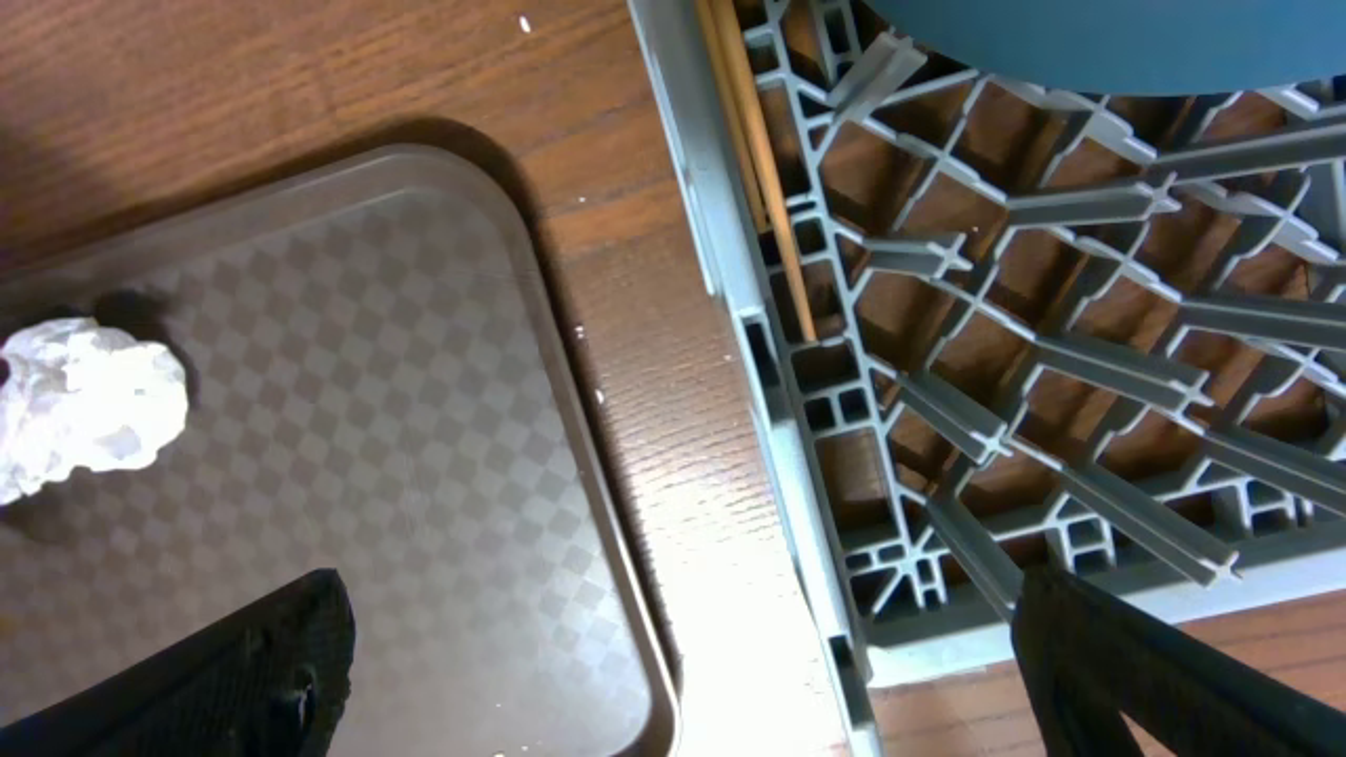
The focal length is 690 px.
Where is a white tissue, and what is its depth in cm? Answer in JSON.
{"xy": [95, 385], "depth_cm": 27.7}
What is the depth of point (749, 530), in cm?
29.6
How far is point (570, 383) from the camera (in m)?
0.286
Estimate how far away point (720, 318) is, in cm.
28.0
